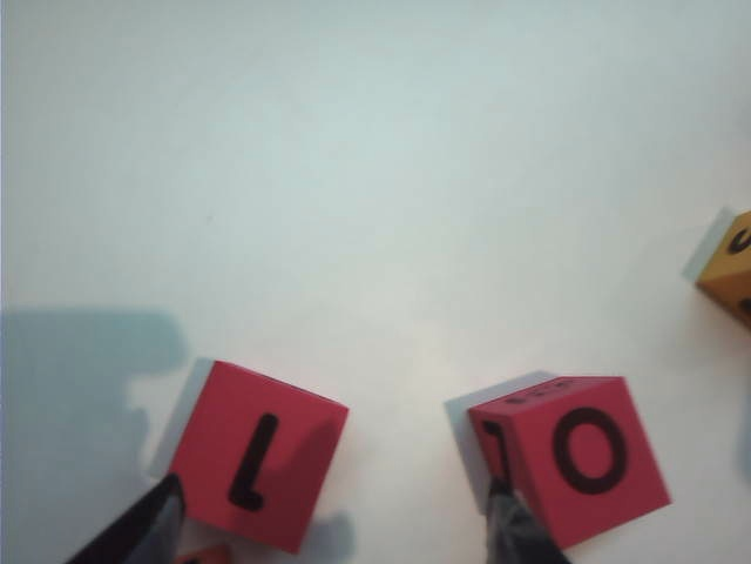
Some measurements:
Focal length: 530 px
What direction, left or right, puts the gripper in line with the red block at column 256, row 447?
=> Measured against the claw, the red block at column 256, row 447 lies left.
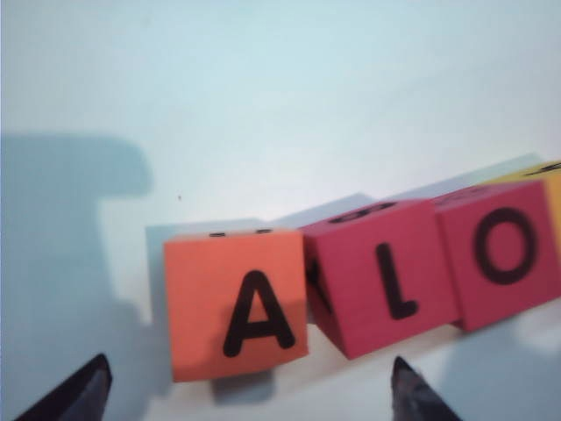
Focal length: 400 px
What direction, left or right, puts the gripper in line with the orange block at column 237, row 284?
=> Measured against the claw, the orange block at column 237, row 284 lies left.
